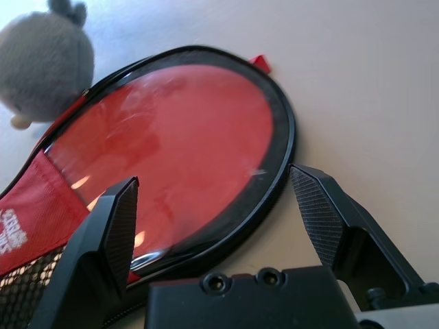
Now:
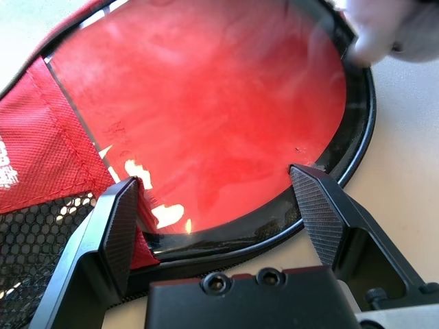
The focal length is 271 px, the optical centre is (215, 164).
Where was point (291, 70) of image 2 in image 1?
[227, 117]
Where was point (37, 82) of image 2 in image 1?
[38, 167]
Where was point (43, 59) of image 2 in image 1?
[43, 150]
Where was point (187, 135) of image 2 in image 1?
[156, 181]
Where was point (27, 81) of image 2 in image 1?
[31, 169]
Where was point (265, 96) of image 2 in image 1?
[210, 140]
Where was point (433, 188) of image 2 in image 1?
[349, 178]
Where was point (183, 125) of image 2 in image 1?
[152, 175]
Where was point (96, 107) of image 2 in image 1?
[84, 176]
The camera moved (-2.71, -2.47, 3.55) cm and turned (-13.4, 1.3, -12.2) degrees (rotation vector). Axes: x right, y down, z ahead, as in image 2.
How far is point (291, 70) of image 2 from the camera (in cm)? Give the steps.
Same point in image 1: (227, 117)
Lens distortion: small
Corrected for the turn = (227, 117) rotated by (13.4, -1.3, 12.2) degrees = (239, 52)
Parallax in x = 239 - 291 = -52 px
Pixels from centre = 239 - 215 = 24 px
Depth = (focal length * move right - pixels from centre * move ahead) / parallax = (271 * (-2.71) - 24 * 3.55) / (-52) = (-734.41 - 85.2) / (-52) = -819.61 / (-52) = 15.8 cm
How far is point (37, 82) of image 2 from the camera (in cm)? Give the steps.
Same point in image 1: (38, 167)
Lens distortion: small
Corrected for the turn = (38, 167) rotated by (13.4, -1.3, 12.2) degrees = (32, 62)
Parallax in y = 62 - 82 = -20 px
Pixels from centre = 62 - 164 = -102 px
Depth = (focal length * move down - pixels from centre * move ahead) / parallax = (271 * (-2.47) - (-102) * 3.55) / (-20) = (-669.37 - (-362.1)) / (-20) = -307.27 / (-20) = 15.4 cm
